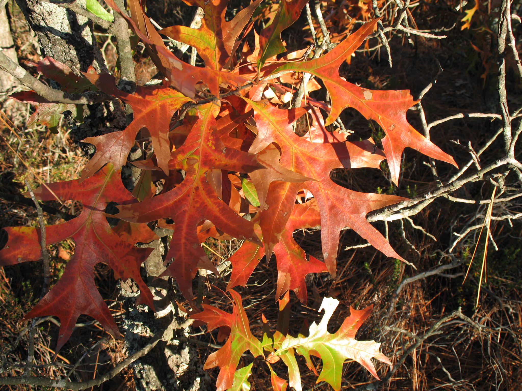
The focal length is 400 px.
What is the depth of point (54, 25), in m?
0.387
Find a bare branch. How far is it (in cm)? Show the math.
Position in the image: (463, 116)
Endpoints: (428, 124), (499, 114)
Apparent span = sqrt((499 - 428)^2 + (124 - 114)^2) = 72 px
True span ≈ 7.5 cm
Distance = focal length * true span / apparent span = 400 * 7.5 / 72 = 41.7 cm
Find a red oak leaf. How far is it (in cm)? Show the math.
Position in the image: (196, 199)
Endpoints: (181, 292), (218, 107)
Apparent span = sqrt((218 - 181)^2 + (292 - 107)^2) = 189 px
True span ≈ 14.6 cm
Distance = focal length * true span / apparent span = 400 * 14.6 / 189 = 30.9 cm
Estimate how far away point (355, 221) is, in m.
0.333
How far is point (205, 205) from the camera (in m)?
0.312
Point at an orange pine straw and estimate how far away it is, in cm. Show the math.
Position in the image: (486, 245)
Endpoints: (475, 307), (495, 186)
Apparent span = sqrt((495 - 475)^2 + (307 - 186)^2) = 123 px
True span ≈ 12.9 cm
Distance = focal length * true span / apparent span = 400 * 12.9 / 123 = 42.0 cm
